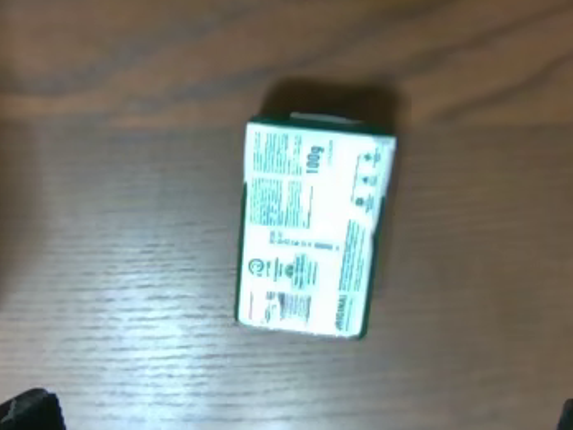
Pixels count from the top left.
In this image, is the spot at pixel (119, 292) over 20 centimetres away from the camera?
yes
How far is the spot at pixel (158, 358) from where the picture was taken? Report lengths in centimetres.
26.3 centimetres
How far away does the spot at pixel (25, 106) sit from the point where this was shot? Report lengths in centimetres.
23.4 centimetres
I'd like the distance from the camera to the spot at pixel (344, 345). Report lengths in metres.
0.255 metres
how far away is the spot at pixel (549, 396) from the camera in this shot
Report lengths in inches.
10.0 inches
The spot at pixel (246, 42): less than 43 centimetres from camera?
yes
